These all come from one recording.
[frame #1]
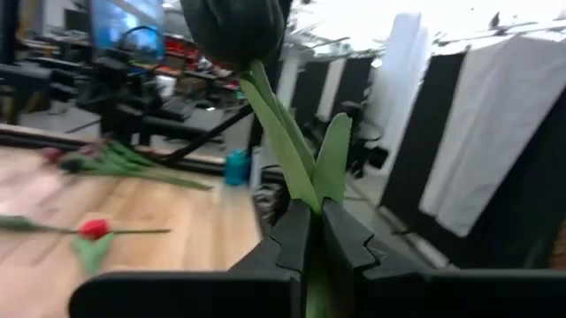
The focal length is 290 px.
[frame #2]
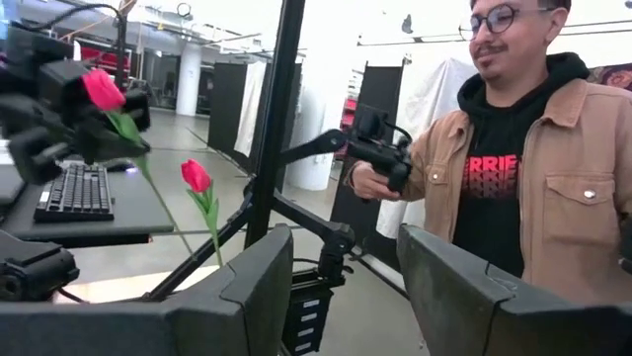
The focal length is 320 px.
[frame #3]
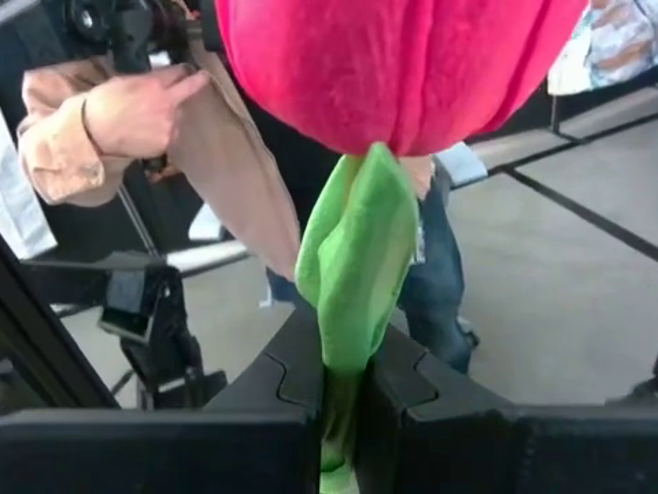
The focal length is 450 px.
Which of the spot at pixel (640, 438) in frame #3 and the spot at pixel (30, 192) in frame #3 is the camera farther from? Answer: the spot at pixel (30, 192) in frame #3
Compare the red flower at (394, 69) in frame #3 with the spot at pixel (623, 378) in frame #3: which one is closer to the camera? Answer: the red flower at (394, 69) in frame #3
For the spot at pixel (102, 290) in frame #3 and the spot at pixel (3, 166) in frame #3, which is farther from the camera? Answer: the spot at pixel (3, 166) in frame #3
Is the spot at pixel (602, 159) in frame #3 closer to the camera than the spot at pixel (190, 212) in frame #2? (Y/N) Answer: Y
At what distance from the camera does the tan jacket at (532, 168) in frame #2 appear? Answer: 1.8 ft
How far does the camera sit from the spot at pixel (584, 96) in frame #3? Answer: 9.2 ft
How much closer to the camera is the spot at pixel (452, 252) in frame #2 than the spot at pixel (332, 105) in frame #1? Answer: 15.5 ft
